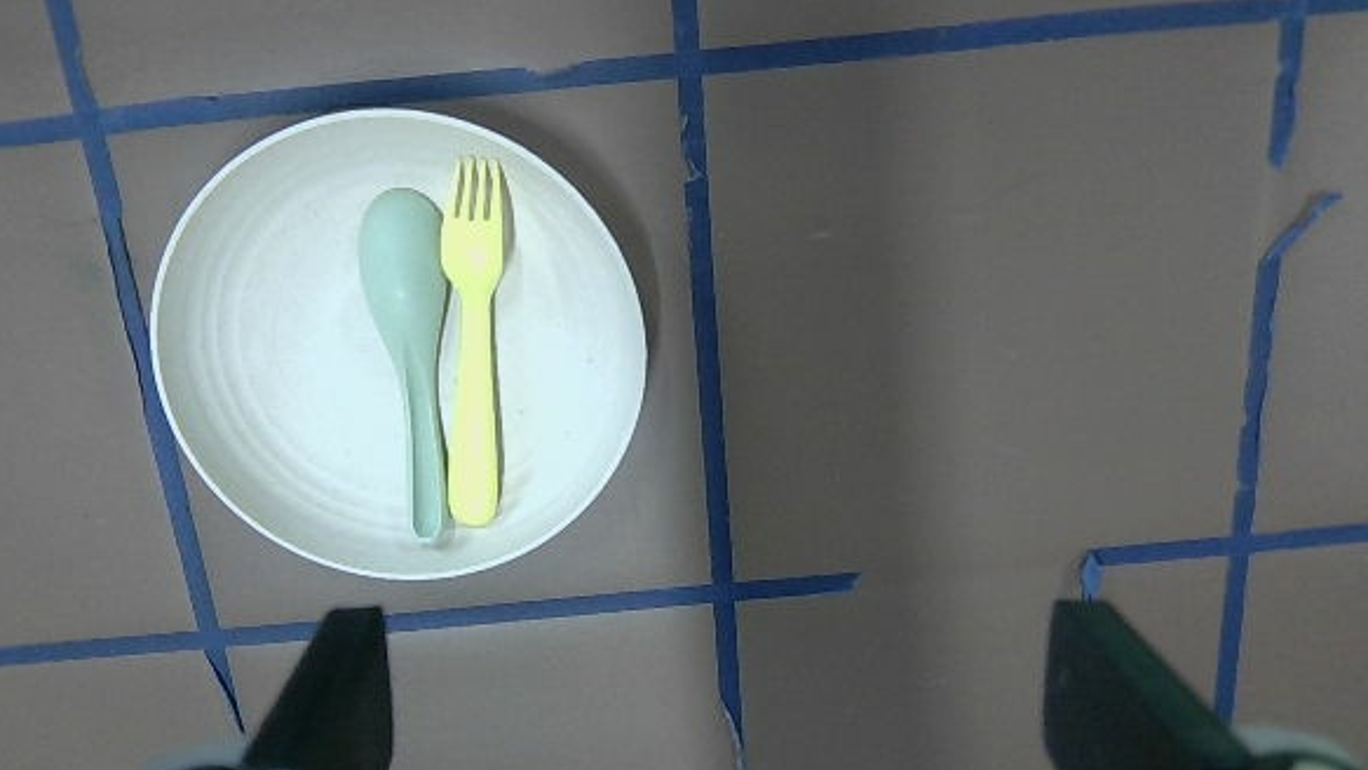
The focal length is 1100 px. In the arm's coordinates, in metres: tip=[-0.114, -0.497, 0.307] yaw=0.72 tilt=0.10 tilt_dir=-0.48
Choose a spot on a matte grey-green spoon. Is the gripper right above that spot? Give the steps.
Matte grey-green spoon: pixel (407, 285)
Where the gripper would land: (653, 242)
Offset right in the picture ≈ -0.100 m
Offset up in the picture ≈ -0.012 m
Picture right, in the arm's axes = (cos(yaw), sin(yaw)) = (cos(0.72), sin(0.72)) = (0.752, 0.659)
Picture up, in the arm's axes = (-sin(yaw), cos(yaw)) = (-0.659, 0.752)
Move = offset right × picture right + offset up × picture up = -0.100 × (0.752, 0.659) + (-0.012) × (-0.659, 0.752) = (-0.067, -0.075) m
Target = tip + move = (-0.114, -0.497) + (-0.067, -0.075) = (-0.181, -0.572) m
Length of the move = √((-0.067)² + (-0.075)²) = 0.101 m
Lined up (within 0.02 m)? 0.101 ≥ 0.02, so no
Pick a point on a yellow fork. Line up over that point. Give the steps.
Yellow fork: pixel (472, 226)
Where the gripper would land: (653, 242)
Offset right in the picture ≈ -0.072 m
Offset up in the picture ≈ 0.011 m
Picture right, in the arm's axes = (cos(yaw), sin(yaw)) = (cos(0.72), sin(0.72)) = (0.752, 0.659)
Picture up, in the arm's axes = (-sin(yaw), cos(yaw)) = (-0.659, 0.752)
Move = offset right × picture right + offset up × picture up = -0.072 × (0.752, 0.659) + 0.011 × (-0.659, 0.752) = (-0.061, -0.039) m
Target = tip + move = (-0.114, -0.497) + (-0.061, -0.039) = (-0.175, -0.536) m
Length of the move = √((-0.061)² + (-0.039)²) = 0.072 m
Already lined up (within 0.02 m)? 0.072 ≥ 0.02, so no
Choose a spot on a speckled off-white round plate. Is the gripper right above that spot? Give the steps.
Speckled off-white round plate: pixel (271, 358)
Where the gripper would land: (653, 242)
Offset right in the picture ≈ -0.162 m
Offset up in the picture ≈ -0.045 m
Picture right, in the arm's axes = (cos(yaw), sin(yaw)) = (cos(0.72), sin(0.72)) = (0.752, 0.659)
Picture up, in the arm's axes = (-sin(yaw), cos(yaw)) = (-0.659, 0.752)
Move = offset right × picture right + offset up × picture up = -0.162 × (0.752, 0.659) + (-0.045) × (-0.659, 0.752) = (-0.092, -0.141) m
Target = tip + move = (-0.114, -0.497) + (-0.092, -0.141) = (-0.206, -0.638) m
Length of the move = √((-0.092)² + (-0.141)²) = 0.168 m
Lined up (within 0.02 m)? 0.168 ≥ 0.02, so no
